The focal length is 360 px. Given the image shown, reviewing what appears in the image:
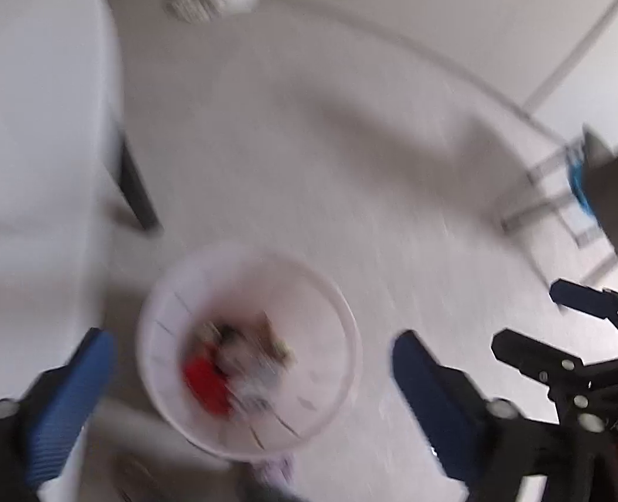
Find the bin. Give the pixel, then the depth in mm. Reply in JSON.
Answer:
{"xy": [165, 316], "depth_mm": 413}

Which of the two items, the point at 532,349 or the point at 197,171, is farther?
the point at 197,171

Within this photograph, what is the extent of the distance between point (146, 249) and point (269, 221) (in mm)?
360

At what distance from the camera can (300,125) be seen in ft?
3.927

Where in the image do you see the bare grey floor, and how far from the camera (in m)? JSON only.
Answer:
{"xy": [317, 151], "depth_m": 1.174}

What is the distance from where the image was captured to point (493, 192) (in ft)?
4.438

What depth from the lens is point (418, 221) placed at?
3.876 ft

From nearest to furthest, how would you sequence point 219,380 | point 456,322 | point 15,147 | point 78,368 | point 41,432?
point 41,432, point 78,368, point 15,147, point 219,380, point 456,322

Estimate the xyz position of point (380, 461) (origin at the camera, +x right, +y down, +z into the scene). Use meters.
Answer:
(0.223, 0.590, 0.881)

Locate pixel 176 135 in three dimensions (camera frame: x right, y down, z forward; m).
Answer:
(-0.419, -0.375, 1.061)

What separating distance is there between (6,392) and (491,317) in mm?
1293

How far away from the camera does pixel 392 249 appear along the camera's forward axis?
1.115m

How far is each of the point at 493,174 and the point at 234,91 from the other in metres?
1.113

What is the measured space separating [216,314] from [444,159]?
112.8cm

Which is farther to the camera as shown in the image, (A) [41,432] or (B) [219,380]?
(B) [219,380]

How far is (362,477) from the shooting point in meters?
0.852

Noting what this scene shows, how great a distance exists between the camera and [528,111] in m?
1.614

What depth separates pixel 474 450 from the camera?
70 millimetres

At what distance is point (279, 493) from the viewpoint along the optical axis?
683mm
